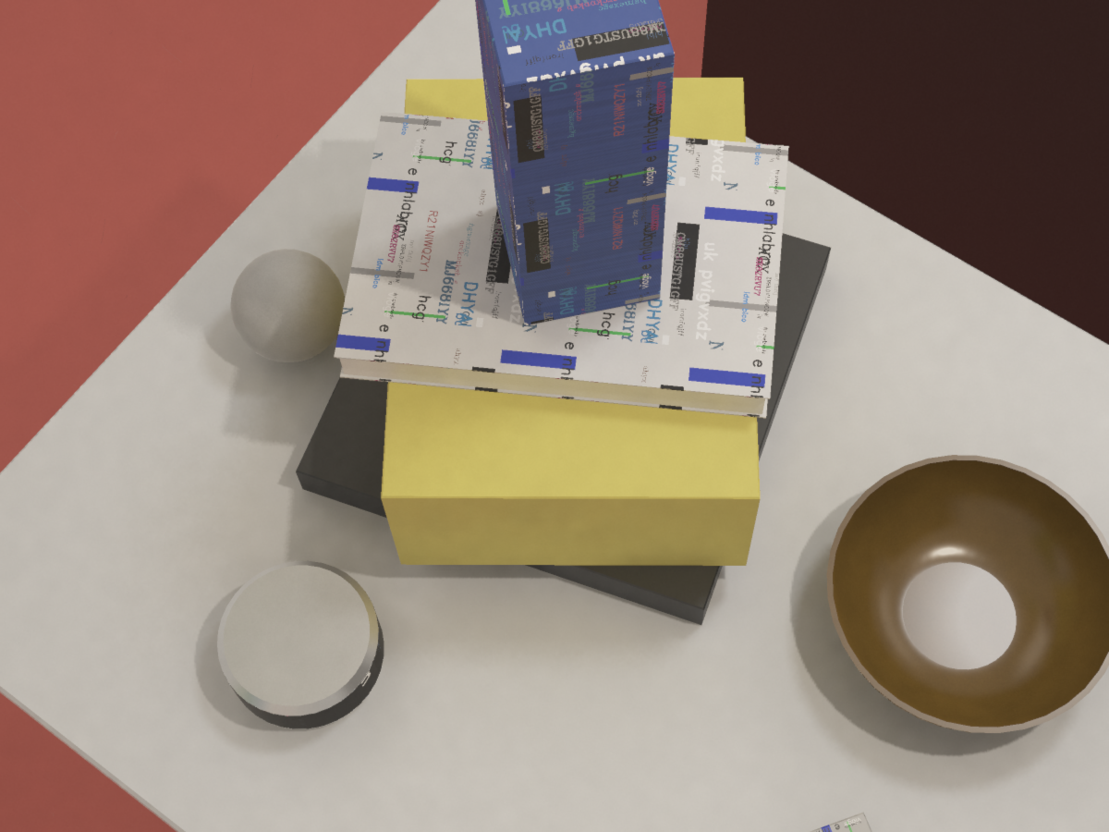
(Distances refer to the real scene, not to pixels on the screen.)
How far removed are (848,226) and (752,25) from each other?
0.585 metres

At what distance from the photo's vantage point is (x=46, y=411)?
6.251 feet

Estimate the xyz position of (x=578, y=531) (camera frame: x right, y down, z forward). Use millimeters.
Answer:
(12, 59, 885)

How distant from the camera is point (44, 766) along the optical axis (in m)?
1.736

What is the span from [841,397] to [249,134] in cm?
122.3

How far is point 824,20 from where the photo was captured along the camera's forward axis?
4.953 ft

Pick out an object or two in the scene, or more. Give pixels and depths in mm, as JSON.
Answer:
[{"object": "ball", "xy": [287, 305], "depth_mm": 964}, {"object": "book", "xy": [468, 305], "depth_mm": 867}]

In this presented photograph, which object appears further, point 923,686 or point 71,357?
point 71,357

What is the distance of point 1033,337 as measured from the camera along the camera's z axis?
3.320 ft

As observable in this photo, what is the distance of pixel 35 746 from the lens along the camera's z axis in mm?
1745

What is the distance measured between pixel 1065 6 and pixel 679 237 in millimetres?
584

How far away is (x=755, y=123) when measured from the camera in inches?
67.06

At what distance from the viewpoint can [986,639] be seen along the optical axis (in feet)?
3.054

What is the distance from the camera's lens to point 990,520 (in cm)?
94.9

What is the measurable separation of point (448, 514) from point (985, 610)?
0.300 m

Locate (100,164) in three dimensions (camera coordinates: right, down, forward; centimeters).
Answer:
(-53.4, -29.6, 204.2)

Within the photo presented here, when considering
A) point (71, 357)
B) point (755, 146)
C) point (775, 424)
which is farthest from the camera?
point (71, 357)

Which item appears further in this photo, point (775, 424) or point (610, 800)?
point (775, 424)
